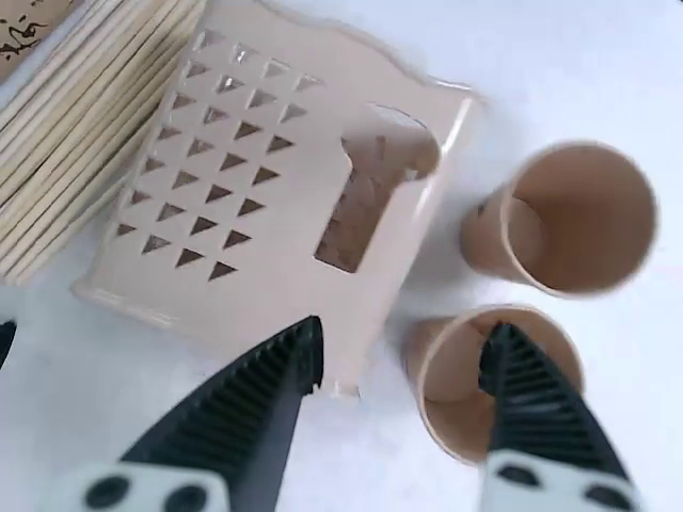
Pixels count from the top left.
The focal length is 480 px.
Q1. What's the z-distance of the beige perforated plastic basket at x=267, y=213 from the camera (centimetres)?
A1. 22.0 centimetres

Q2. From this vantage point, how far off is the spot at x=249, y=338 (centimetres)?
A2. 21.8 centimetres

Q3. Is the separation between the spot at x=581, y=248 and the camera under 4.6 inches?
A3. no

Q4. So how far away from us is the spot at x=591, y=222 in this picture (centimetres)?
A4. 25.2 centimetres

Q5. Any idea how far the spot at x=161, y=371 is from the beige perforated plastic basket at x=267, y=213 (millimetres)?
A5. 125 millimetres

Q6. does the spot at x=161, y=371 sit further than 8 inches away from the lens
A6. yes

